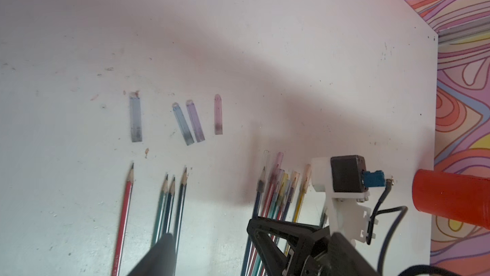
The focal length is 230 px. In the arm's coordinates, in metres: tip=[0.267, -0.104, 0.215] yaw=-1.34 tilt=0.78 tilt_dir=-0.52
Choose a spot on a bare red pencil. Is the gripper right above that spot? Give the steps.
Bare red pencil: pixel (129, 179)
Spot straight below the gripper: (154, 176)
Error right in the image ~ -0.026 m
Error up in the image ~ 0.000 m
Image right, in the arm's axes = (cos(yaw), sin(yaw)) = (cos(-1.34), sin(-1.34)) = (0.229, -0.973)
Image up, in the arm's axes = (-sin(yaw), cos(yaw)) = (0.973, 0.229)
Move = error right * image right + error up * image up = -0.026 * (0.229, -0.973) + 0.000 * (0.973, 0.229) = (-0.006, 0.025) m
New position = tip + move = (0.267, -0.104) + (-0.006, 0.025) = (0.261, -0.079) m
Distance to move = sqrt((-0.006)**2 + 0.025**2) = 0.026 m
Lined up (within 0.02 m)? 0.026 >= 0.02, so no
